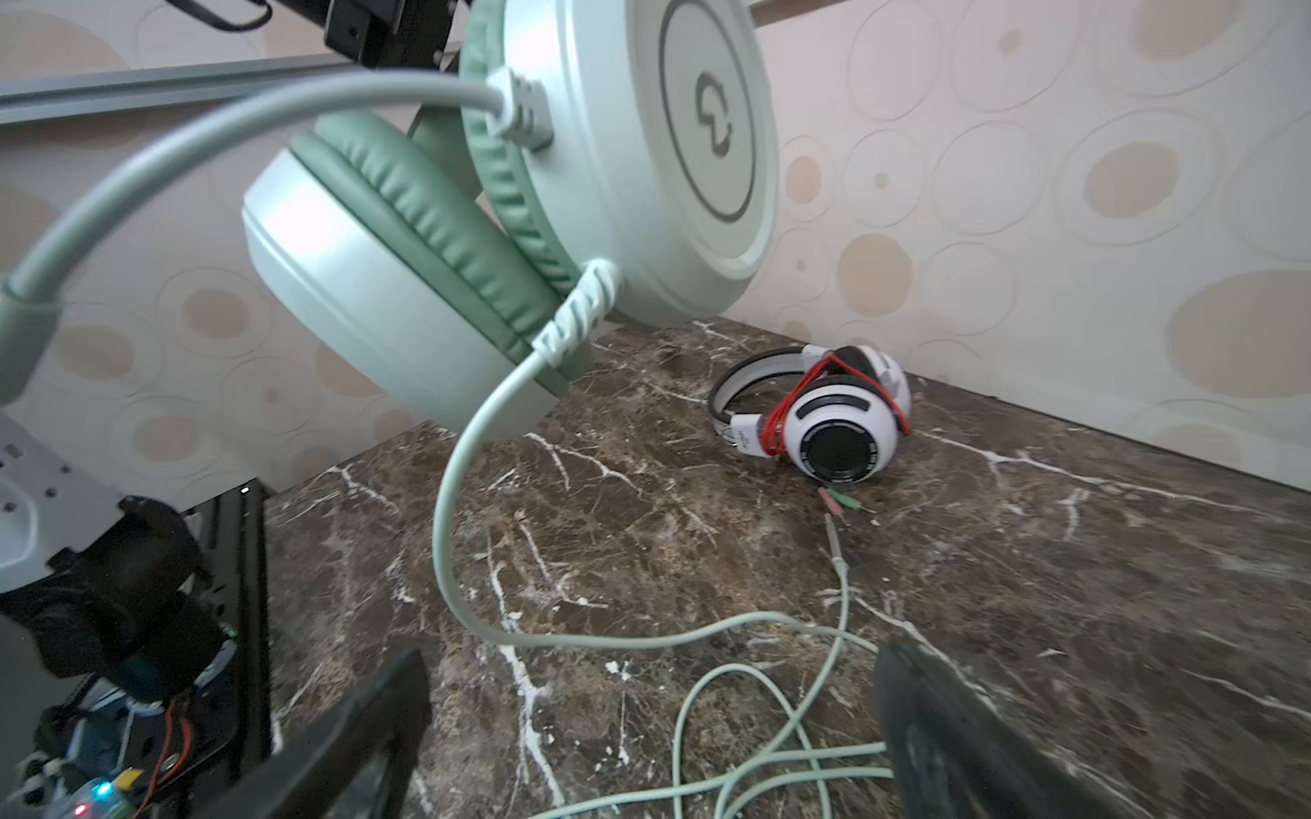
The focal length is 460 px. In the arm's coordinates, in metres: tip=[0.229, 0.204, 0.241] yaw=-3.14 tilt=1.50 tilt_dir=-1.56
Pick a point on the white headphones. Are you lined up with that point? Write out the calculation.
White headphones: at (840, 422)
Spot straight below the gripper: below the image
Gap right in the image ≈ 0.144 m
Gap up in the image ≈ 0.280 m
Image right, in the arm's axes = (cos(yaw), sin(yaw)) = (cos(-3.14), sin(-3.14)) = (-1.000, -0.002)
Image up, in the arm's axes = (-sin(yaw), cos(yaw)) = (0.002, -1.000)
Move = gap right · image right + gap up · image up = 0.144 · (-1.000, -0.002) + 0.280 · (0.002, -1.000) = (-0.143, -0.280) m
Target = tip + move = (0.229, 0.204) + (-0.143, -0.280) = (0.086, -0.076) m
Length of the move = √((-0.143)² + (-0.280)²) = 0.314 m
Lined up (within 0.02 m)? 0.314 ≥ 0.02, so no
